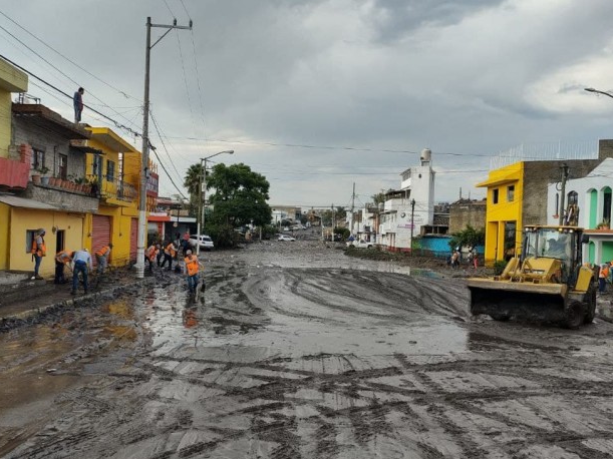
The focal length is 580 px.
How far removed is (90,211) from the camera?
24533mm

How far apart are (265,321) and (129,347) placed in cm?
418

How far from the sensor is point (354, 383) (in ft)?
25.4

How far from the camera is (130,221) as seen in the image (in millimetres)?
33834

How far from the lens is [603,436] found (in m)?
5.86

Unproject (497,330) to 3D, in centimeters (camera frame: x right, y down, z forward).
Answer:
(426, 226, 1292)

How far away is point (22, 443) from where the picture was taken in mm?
5198

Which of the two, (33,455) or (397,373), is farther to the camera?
(397,373)

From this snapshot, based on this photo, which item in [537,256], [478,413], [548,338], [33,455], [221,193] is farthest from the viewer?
[221,193]

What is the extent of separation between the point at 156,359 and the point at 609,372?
23.2 feet

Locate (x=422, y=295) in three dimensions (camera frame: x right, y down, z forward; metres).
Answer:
(4.20, 2.38, 20.87)

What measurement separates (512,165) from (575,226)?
27.7 m

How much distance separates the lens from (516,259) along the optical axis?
15012 millimetres

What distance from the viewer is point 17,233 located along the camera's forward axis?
738 inches

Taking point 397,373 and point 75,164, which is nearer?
point 397,373

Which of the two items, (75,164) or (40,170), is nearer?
(40,170)

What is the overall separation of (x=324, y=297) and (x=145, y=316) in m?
6.90

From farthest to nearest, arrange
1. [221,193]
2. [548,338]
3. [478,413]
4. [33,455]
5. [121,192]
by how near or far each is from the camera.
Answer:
[221,193] > [121,192] > [548,338] > [478,413] > [33,455]

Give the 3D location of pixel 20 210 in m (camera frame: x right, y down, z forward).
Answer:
(-9.38, -0.60, 18.87)

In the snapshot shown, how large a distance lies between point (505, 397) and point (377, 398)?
1.65m

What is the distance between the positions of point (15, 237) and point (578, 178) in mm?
31388

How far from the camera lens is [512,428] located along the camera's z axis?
602cm

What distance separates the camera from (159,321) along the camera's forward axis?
1296 cm
